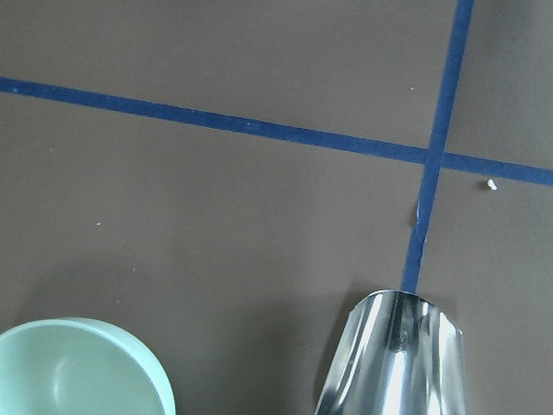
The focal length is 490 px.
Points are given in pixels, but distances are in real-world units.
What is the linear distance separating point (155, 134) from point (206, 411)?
0.194 meters

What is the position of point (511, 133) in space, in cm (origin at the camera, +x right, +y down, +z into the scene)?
(14.8, -4.7, 30.2)

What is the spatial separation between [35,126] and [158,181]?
0.311ft

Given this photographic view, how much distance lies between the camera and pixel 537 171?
0.991ft

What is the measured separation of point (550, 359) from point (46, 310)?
1.125 feet

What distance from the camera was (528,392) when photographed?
1.019 ft

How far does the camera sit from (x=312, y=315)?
12.84 inches

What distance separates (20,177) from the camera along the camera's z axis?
0.347 m

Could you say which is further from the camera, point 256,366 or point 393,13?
point 256,366

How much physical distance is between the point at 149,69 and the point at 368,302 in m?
0.212

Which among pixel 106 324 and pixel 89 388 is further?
pixel 89 388

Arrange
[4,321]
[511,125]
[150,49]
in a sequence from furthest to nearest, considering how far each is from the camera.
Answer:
[4,321], [150,49], [511,125]

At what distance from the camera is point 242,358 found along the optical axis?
335 mm

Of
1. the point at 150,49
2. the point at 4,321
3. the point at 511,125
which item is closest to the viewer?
the point at 511,125

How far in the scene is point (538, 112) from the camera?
0.299 metres

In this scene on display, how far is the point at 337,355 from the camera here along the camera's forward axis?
0.318m

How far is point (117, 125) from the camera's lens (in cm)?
33.6

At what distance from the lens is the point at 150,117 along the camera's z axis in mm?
333

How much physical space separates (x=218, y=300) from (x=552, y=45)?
26.9 centimetres

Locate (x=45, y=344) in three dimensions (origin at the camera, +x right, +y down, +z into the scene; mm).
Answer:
(-154, 92, 332)

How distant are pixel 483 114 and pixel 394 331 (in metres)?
0.149

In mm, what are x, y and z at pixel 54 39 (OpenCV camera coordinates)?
(-150, -114, 338)

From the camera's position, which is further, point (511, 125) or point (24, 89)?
point (24, 89)
